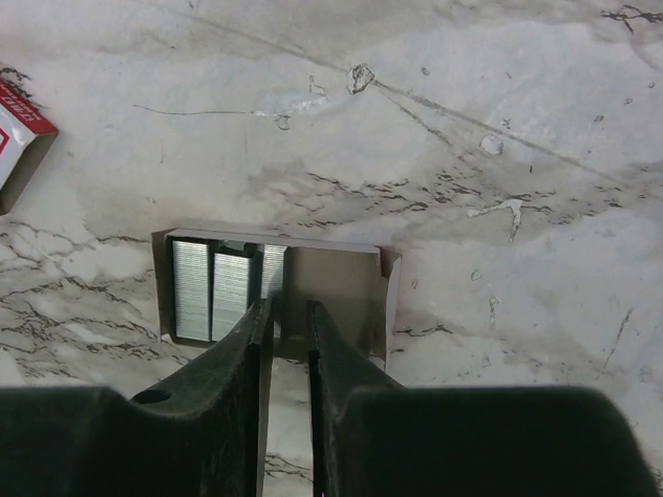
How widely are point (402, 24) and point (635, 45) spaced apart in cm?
5.9

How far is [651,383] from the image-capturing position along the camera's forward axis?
0.485ft

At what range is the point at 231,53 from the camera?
0.130m

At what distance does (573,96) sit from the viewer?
124 millimetres

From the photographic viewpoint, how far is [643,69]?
0.120m

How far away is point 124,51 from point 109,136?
2.6 cm

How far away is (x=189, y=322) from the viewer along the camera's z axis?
152mm

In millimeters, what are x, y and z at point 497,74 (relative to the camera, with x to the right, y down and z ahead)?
(44, -47, 124)

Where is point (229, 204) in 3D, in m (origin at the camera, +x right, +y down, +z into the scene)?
(-0.033, -0.014, 0.145)

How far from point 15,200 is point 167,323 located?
6.9 cm

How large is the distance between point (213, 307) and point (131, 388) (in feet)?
0.193

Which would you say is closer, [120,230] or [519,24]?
[519,24]

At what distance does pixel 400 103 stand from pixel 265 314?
0.070 meters

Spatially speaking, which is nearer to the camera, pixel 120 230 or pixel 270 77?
pixel 270 77

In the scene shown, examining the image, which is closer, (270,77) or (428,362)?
(270,77)

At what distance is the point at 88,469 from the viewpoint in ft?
0.101

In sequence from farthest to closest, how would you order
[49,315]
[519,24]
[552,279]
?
[49,315]
[552,279]
[519,24]

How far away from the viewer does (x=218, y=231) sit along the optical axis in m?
0.148

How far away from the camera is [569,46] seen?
0.120m

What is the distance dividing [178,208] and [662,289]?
0.492 ft

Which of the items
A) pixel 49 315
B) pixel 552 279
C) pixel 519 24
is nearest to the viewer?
pixel 519 24

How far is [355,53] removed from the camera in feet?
0.414

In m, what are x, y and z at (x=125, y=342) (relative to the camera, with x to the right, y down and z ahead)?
(-0.078, 0.035, 0.167)
